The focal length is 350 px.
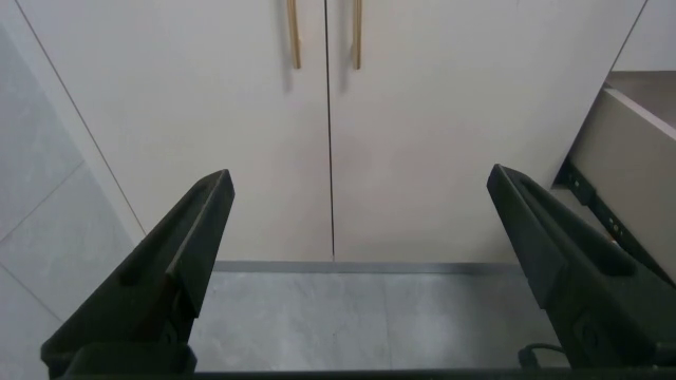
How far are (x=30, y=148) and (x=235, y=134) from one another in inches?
11.00

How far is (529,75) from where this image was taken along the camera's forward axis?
44.9 cm

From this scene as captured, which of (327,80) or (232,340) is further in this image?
(232,340)

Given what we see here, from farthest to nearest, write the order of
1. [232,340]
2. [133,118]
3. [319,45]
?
1. [232,340]
2. [133,118]
3. [319,45]

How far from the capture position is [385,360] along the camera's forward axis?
0.66m

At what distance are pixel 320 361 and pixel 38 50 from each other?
26.39 inches

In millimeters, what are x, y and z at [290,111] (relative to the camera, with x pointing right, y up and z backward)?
(-64, 119, -485)

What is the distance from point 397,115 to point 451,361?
49.5cm

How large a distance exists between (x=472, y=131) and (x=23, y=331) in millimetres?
704

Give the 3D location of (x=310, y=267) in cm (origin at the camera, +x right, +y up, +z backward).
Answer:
(-6.0, -17.2, -79.6)

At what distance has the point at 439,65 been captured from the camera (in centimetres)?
44.2

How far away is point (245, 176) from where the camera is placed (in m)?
0.56

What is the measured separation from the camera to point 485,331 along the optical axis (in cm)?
70.0

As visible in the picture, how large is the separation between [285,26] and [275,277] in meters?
0.56

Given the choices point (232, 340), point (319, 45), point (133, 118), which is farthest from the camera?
point (232, 340)

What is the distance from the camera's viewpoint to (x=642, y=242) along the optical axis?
441 millimetres

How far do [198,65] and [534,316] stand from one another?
0.80m

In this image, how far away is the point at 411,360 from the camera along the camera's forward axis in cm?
66.3

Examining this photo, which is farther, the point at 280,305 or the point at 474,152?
the point at 280,305

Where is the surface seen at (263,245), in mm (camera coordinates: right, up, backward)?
(-143, -101, -675)

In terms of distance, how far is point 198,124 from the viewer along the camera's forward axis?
1.642 ft

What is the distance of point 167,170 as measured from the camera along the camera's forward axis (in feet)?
1.82

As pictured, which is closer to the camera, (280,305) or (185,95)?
(185,95)
